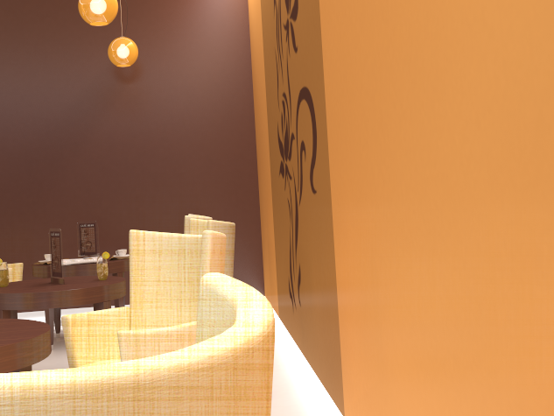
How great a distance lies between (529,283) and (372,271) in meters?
1.36

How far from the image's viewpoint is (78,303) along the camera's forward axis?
14.1ft

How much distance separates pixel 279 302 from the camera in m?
6.57

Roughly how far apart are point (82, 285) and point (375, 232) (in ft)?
7.65

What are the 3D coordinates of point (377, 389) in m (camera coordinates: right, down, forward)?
(0.36, 0.65, 2.86)

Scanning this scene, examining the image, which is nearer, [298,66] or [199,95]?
[298,66]

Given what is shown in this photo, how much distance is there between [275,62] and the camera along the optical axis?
18.9 ft

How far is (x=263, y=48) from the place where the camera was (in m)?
6.62

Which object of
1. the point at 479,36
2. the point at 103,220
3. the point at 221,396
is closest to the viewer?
the point at 221,396

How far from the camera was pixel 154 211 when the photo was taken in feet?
26.5

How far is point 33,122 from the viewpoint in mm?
7857

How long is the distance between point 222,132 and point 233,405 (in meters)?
7.45

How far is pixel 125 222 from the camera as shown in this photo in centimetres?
804

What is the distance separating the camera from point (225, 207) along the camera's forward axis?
8170mm

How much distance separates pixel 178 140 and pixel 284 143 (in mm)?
2847

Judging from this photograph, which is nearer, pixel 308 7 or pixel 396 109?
pixel 396 109

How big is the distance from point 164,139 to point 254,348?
291 inches

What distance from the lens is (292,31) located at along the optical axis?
15.2 ft

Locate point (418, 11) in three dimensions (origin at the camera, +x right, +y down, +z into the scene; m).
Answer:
(0.37, -0.51, 2.04)

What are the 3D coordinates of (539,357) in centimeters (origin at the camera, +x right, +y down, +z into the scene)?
(47, 27, 145)

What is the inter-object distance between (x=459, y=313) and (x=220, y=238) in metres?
1.31

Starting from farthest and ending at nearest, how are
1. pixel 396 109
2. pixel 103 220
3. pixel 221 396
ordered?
pixel 103 220
pixel 396 109
pixel 221 396

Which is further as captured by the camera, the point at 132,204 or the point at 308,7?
the point at 132,204
